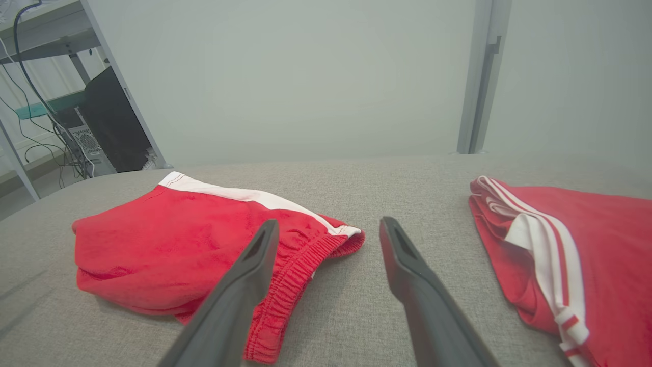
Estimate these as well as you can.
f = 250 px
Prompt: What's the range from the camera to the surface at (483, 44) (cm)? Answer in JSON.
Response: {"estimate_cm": 53.3}

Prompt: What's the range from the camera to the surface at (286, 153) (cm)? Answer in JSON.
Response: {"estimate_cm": 75.9}

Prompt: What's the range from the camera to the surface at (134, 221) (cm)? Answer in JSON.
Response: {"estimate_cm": 26.6}

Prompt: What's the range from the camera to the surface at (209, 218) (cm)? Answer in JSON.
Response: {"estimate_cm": 26.1}

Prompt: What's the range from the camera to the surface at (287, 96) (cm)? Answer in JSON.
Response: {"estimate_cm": 66.8}

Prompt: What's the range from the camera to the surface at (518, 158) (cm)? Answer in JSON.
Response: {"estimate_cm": 35.7}

